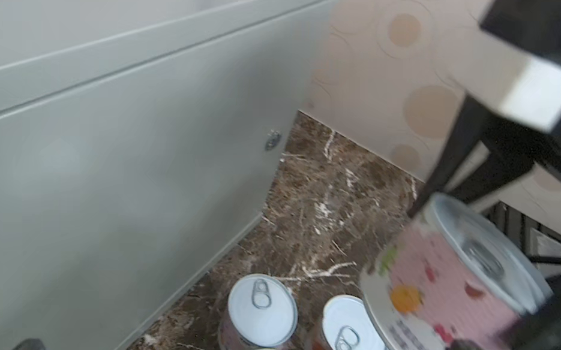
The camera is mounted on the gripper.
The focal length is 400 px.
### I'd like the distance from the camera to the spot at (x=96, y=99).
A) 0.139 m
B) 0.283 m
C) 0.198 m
C

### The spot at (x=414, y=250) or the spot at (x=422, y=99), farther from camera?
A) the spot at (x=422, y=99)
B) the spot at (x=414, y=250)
A

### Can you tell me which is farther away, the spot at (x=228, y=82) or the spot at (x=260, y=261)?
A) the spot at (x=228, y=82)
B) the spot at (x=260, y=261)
B

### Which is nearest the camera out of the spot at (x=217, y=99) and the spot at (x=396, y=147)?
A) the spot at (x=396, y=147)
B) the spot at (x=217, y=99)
B

